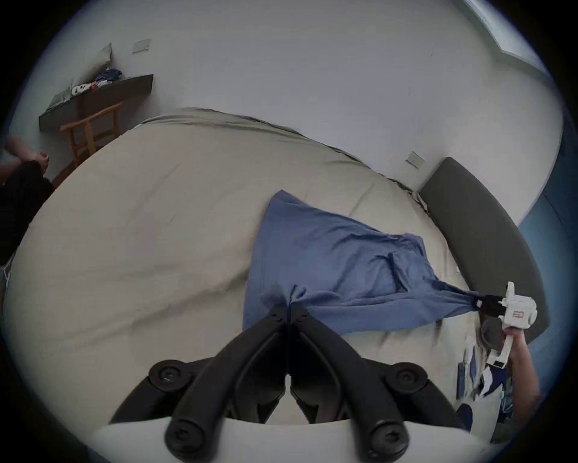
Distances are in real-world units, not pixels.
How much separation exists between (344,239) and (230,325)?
284mm

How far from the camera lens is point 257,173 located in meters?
0.501

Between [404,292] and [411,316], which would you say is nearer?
[411,316]

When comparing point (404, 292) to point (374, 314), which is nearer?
point (374, 314)

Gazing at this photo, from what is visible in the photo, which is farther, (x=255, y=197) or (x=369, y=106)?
(x=369, y=106)

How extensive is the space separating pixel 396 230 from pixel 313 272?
0.511 meters

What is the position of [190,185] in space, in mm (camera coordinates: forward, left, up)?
(371, 247, 115)

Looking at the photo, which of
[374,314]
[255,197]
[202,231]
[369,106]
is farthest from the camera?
[369,106]

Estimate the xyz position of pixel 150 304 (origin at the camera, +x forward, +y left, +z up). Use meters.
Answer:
(0.187, 0.208, -0.109)

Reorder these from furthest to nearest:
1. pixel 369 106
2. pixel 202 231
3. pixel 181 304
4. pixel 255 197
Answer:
pixel 369 106, pixel 255 197, pixel 202 231, pixel 181 304

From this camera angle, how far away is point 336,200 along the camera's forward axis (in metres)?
0.559

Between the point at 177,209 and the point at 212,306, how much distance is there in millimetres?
221

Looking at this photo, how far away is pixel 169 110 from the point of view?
30.61 inches

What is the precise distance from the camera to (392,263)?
1.219 feet

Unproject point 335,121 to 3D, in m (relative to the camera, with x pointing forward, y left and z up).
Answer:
(0.905, -0.289, 0.692)

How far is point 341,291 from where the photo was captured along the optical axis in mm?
280

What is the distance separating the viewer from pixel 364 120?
87.7cm

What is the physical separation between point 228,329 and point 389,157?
1371 millimetres

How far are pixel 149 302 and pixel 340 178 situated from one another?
2.514 ft

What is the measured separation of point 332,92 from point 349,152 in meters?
0.432

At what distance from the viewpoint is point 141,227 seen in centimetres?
25.4

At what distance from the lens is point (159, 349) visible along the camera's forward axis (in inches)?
6.02

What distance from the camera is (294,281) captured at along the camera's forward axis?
26.4cm
